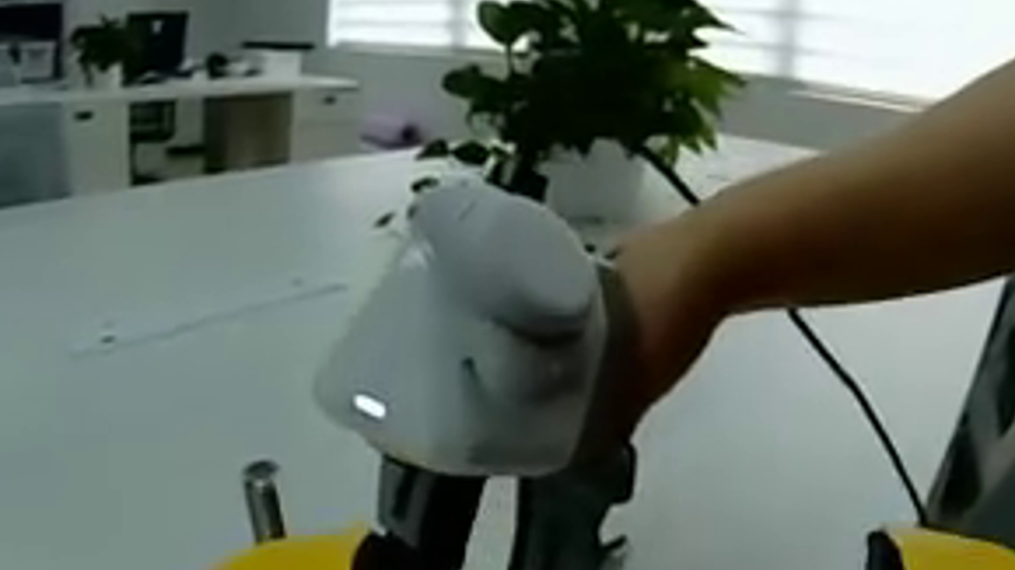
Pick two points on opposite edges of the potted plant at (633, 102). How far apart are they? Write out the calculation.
True span ≈ 32.9 cm
Edge pixels: (501, 49), (715, 136)
Span in pixels = sqrt((715 - 501)^2 + (136 - 49)^2) = 231 px
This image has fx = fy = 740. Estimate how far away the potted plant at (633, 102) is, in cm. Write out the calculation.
Distance from the camera = focal length * true span / span in pixels = 740 * 32.9 / 231 = 105.4 cm
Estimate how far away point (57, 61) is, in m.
2.717
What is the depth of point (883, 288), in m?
0.250
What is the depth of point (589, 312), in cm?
18.6
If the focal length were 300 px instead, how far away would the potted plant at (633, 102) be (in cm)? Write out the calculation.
Distance from the camera = focal length * true span / span in pixels = 300 * 32.9 / 231 = 42.7 cm
